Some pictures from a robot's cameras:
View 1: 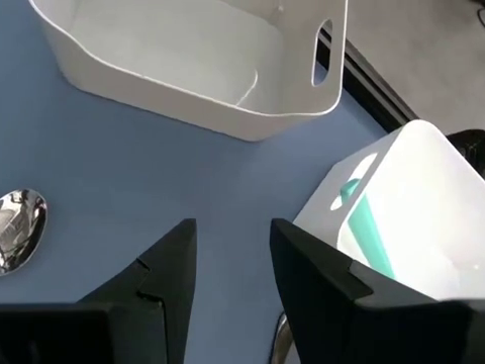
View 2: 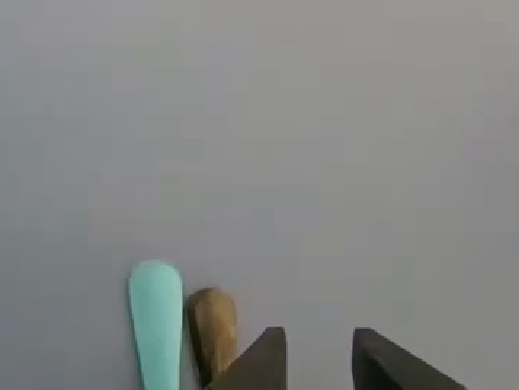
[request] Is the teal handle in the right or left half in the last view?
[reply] Left.
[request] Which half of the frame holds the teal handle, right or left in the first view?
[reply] Right.
